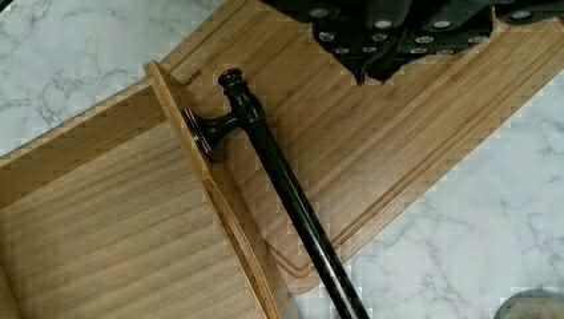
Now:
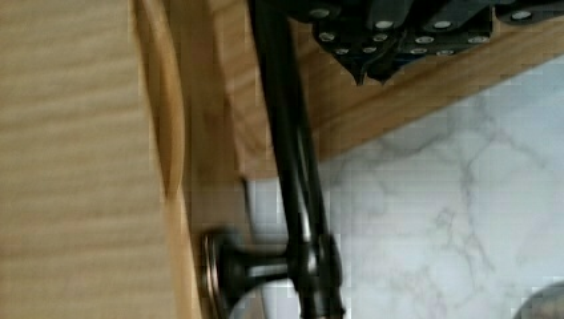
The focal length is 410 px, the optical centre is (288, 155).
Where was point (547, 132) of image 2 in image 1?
[469, 209]
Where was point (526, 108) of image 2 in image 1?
[452, 198]
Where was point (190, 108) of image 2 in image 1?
[262, 267]
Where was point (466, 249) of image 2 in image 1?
[448, 296]
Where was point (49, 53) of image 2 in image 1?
[127, 246]
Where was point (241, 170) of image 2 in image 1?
[289, 289]
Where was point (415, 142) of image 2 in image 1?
[395, 237]
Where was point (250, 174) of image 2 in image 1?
[296, 290]
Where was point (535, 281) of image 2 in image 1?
[494, 303]
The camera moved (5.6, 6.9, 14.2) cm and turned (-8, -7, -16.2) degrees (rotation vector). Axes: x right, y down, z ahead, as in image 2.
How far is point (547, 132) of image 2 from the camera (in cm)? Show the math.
Same point in image 1: (469, 209)
Lens distortion: small
Without the rotation = (469, 209) rotated by (8, 7, 16.2) degrees = (512, 211)
Parallax in y = 211 - 132 = 79 px
Pixels from centre = 211 - 155 = 56 px
Depth = (focal length * move down - pixels from centre * move ahead) / parallax = (410 * 6.9 - 56 * 14.2) / 79 = (2829 - 795.2) / 79 = 2033.8 / 79 = 25.7 cm
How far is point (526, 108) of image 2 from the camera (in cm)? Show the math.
Same point in image 1: (452, 198)
Lens distortion: small
Without the rotation = (452, 198) rotated by (8, 7, 16.2) degrees = (499, 195)
Parallax in y = 195 - 108 = 87 px
Pixels from centre = 195 - 155 = 40 px
Depth = (focal length * move down - pixels from centre * move ahead) / parallax = (410 * 6.9 - 40 * 14.2) / 87 = (2829 - 568) / 87 = 2261 / 87 = 26.0 cm
